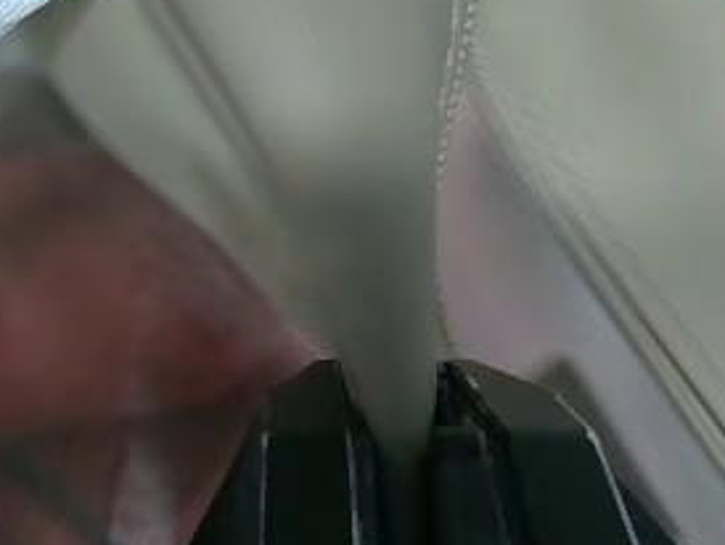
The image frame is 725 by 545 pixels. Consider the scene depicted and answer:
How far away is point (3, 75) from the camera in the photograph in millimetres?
99

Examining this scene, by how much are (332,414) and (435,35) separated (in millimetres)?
32

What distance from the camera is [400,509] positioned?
7.6 cm

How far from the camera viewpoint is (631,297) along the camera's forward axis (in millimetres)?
112

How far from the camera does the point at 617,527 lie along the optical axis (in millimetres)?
69

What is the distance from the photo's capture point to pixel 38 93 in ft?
0.344

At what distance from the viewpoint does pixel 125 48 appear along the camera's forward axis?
0.299 feet

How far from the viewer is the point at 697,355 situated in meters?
0.110

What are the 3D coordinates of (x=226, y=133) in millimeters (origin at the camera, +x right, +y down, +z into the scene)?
(-11, -11, 83)

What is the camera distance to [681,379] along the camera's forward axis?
4.33 inches

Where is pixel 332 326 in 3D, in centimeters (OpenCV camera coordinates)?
(-0.2, 0.4, 8.0)

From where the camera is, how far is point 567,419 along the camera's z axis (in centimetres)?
7.7

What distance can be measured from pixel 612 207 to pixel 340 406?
4.9 cm

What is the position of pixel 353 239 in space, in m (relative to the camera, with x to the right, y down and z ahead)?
(-0.001, -0.002, 0.079)
